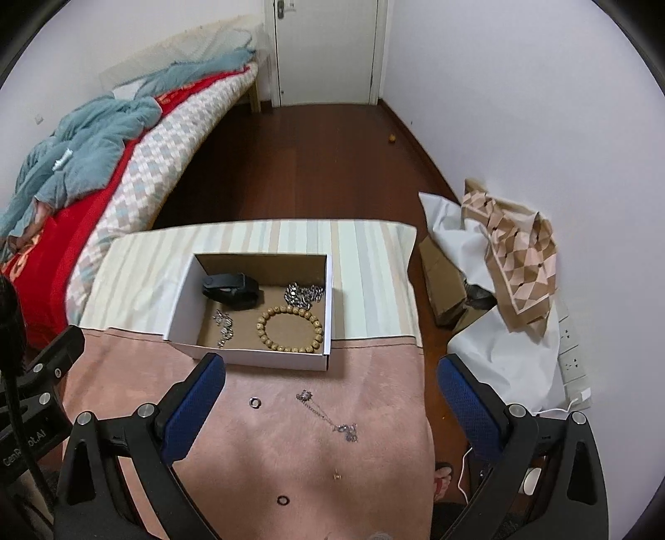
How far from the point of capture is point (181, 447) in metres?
0.06

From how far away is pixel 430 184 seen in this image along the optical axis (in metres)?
1.25

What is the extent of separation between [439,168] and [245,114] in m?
1.67

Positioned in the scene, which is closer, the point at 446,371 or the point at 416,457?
the point at 446,371

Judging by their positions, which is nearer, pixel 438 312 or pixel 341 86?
pixel 438 312

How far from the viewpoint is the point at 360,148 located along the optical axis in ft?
4.66

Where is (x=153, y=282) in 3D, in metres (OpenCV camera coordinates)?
(-0.295, 0.000, 0.352)

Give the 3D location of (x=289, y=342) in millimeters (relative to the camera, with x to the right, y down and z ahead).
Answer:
(-53, 76, 311)

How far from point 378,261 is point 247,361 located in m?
0.23

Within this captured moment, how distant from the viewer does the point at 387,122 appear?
1.68 m

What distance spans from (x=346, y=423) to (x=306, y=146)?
5.006ft

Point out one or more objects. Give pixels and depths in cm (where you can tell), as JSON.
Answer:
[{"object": "open white cardboard box", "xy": [249, 354], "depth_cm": 24.8}, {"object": "wooden bead bracelet", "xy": [289, 329]}, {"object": "black ring", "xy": [282, 499]}, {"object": "patterned scarf", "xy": [515, 258], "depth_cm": 58.7}, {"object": "pink cloth", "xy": [290, 457], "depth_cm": 23.8}, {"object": "small silver chain", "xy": [222, 326]}]

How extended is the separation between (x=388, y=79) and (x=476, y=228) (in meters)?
1.72

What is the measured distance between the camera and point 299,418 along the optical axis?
0.26 m

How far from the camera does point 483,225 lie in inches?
28.46

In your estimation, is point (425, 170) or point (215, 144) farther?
point (215, 144)

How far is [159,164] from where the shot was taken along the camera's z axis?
0.55m

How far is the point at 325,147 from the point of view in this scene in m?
1.41
